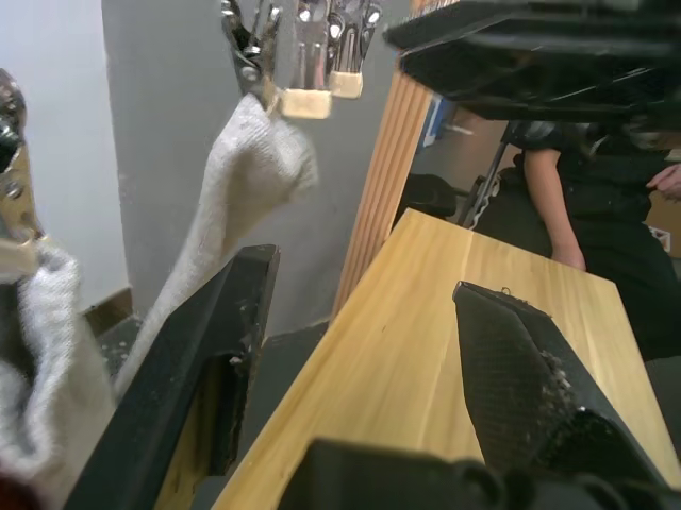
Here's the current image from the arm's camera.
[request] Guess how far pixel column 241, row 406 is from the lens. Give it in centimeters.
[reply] 6.8
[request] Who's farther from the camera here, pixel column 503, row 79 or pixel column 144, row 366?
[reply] pixel column 503, row 79
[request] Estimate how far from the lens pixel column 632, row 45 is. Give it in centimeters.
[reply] 10.3
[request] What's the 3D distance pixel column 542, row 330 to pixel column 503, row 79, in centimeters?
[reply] 7.1
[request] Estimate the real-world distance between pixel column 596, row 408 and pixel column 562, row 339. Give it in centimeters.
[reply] 1.6
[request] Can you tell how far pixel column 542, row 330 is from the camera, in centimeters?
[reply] 7.6
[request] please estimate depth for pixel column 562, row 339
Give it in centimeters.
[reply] 7.5
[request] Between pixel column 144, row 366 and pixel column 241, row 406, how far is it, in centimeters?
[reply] 1.6
